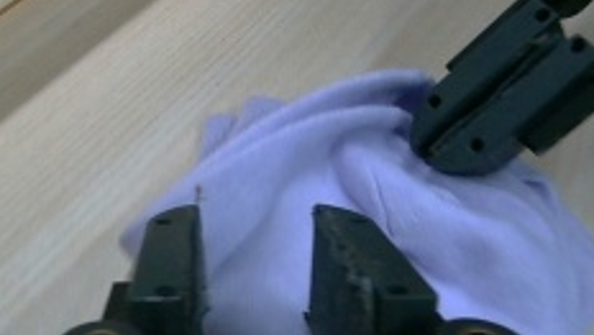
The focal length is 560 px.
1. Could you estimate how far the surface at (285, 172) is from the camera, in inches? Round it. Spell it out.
Four inches
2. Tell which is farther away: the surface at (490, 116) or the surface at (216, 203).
The surface at (490, 116)
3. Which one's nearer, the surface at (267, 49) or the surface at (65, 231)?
The surface at (65, 231)
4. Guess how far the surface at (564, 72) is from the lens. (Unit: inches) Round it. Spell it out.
Five inches
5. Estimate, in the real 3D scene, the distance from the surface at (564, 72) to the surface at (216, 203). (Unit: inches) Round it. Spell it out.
Three inches
